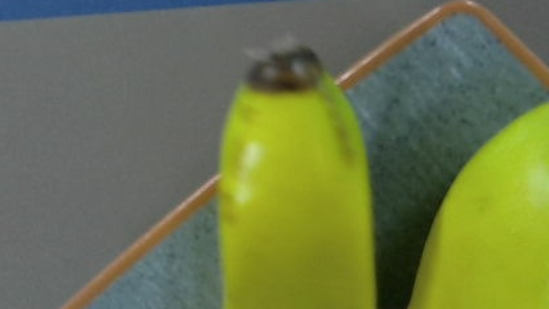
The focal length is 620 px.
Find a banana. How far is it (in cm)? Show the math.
Location: (297, 247)
Opposite edges: (218, 219), (372, 213)
Apparent size = sqrt((372 - 218)^2 + (219 - 213)^2) = 154 px
Real size ≈ 3.7 cm
Depth = focal length * real size / apparent size = 620 * 3.7 / 154 = 14.9 cm
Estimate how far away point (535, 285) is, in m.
0.14
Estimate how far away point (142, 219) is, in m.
0.23
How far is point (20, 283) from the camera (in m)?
0.24
